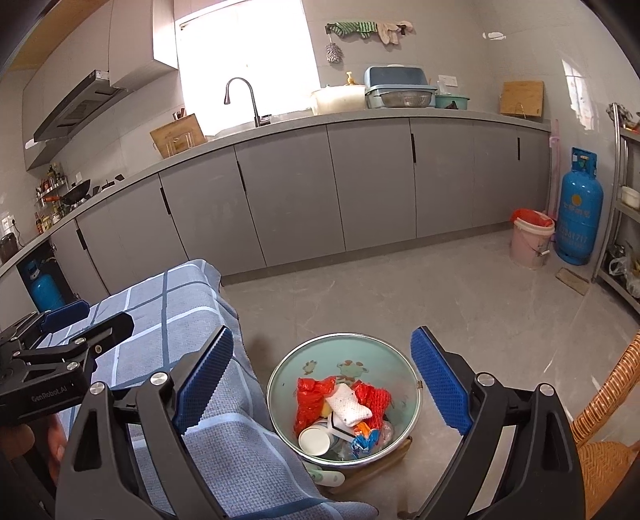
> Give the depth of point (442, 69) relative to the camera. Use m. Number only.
1.25
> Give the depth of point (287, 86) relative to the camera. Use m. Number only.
1.31
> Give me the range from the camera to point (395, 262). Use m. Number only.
1.27
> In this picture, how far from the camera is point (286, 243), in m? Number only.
1.24
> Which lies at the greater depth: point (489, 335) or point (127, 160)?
point (127, 160)
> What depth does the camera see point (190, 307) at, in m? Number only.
0.36
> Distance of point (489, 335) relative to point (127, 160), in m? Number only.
2.47
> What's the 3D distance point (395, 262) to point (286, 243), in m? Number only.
0.58
